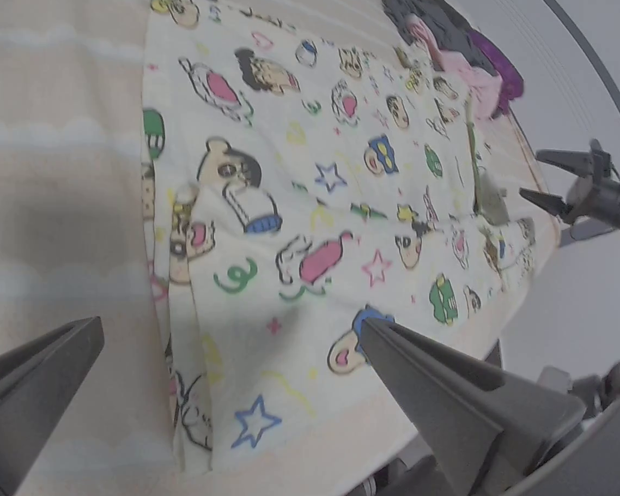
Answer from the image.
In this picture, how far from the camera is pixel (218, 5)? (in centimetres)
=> 18.8 centimetres.
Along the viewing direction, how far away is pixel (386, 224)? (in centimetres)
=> 20.8 centimetres.
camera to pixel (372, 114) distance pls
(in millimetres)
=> 284 millimetres.
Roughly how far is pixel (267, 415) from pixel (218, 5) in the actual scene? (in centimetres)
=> 30.8 centimetres.
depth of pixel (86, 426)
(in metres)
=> 0.089 metres.
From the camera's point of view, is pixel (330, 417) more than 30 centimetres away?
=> No.
